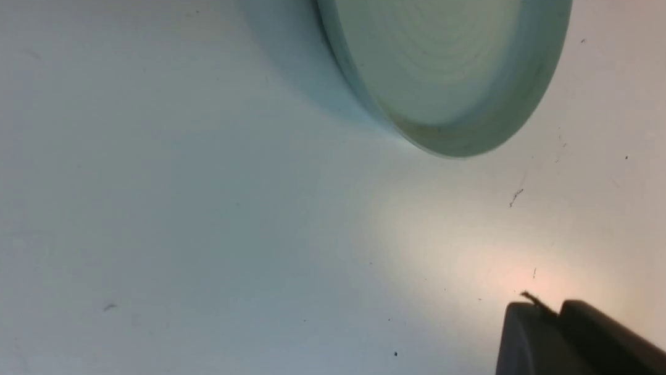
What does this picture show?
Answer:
A pale green, rounded dish sits at the top of a white, lightly marked surface, with dark gripper tips at the lower right corner.
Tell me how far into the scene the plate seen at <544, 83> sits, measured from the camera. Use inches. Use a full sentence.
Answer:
From the viewpoint of this photo, the plate seen at <544, 83> is 12.5 inches away.
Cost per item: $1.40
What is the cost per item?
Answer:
The cost per item is $1.40.
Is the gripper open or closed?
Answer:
It looks closed.
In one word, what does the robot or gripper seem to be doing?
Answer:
Unclear
